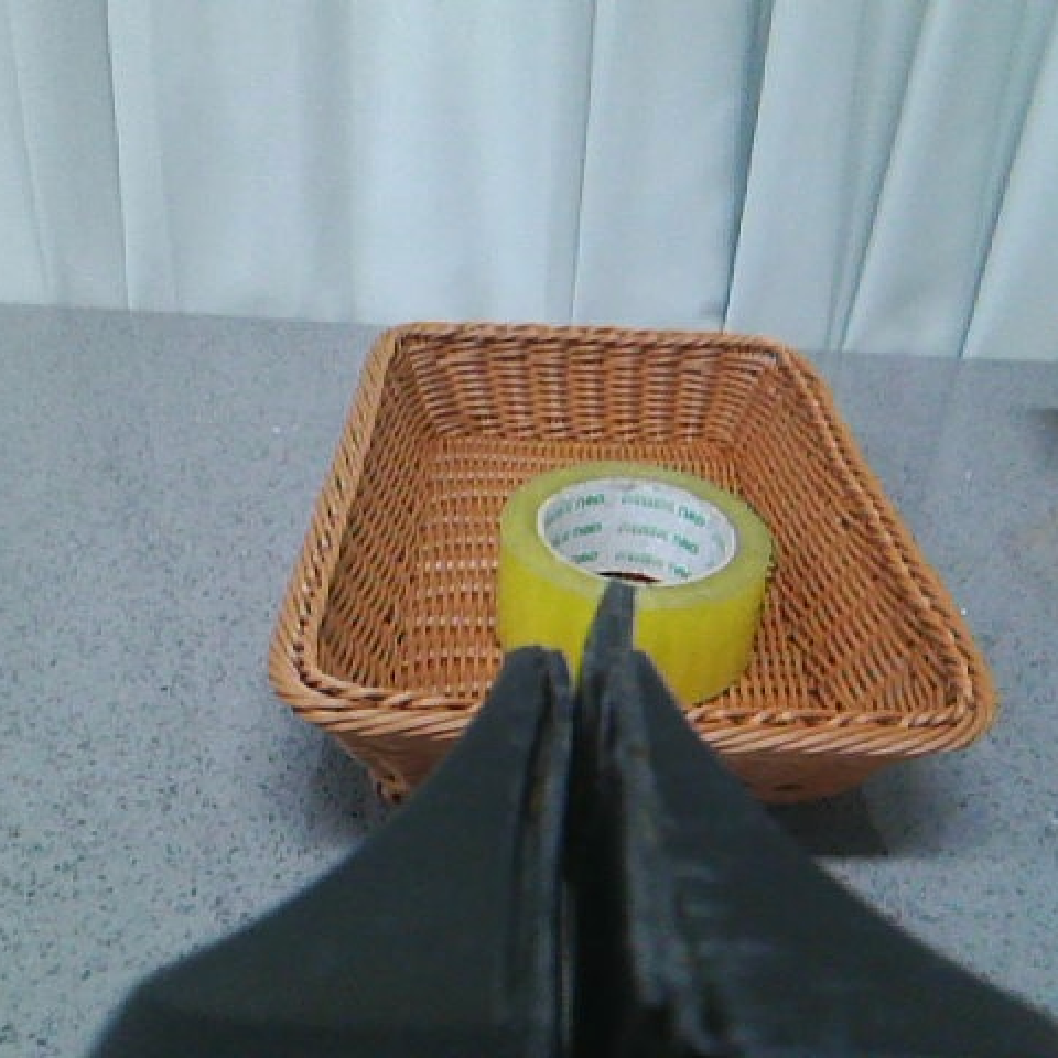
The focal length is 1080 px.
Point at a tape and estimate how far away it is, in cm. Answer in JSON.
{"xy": [642, 523], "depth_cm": 47.7}
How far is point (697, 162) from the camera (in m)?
0.75
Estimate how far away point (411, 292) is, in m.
0.79
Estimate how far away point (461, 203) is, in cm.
76.4
